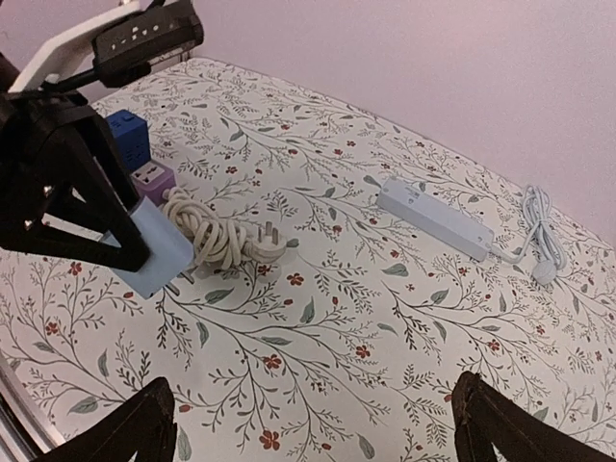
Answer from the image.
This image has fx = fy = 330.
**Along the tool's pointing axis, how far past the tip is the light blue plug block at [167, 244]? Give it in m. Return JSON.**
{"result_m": 0.082}

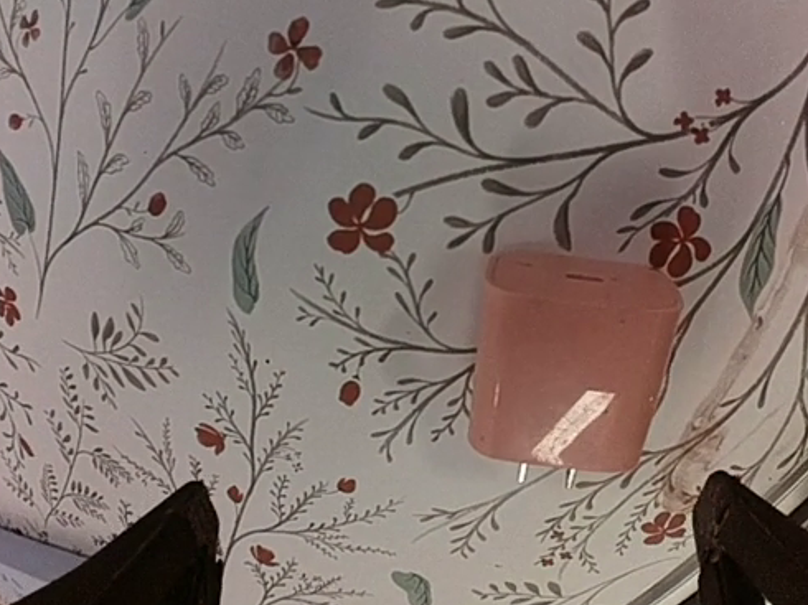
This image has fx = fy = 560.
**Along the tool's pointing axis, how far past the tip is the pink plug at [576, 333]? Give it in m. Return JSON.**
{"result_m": 0.027}

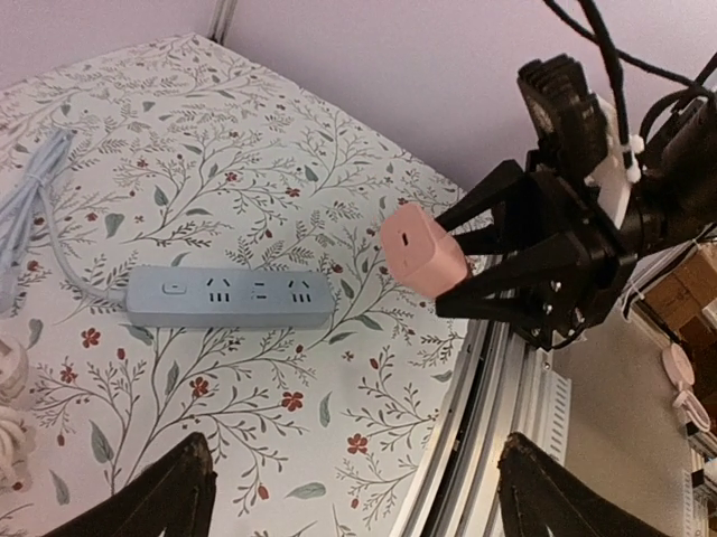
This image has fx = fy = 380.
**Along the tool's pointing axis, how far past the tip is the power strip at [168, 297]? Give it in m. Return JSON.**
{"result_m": 0.170}

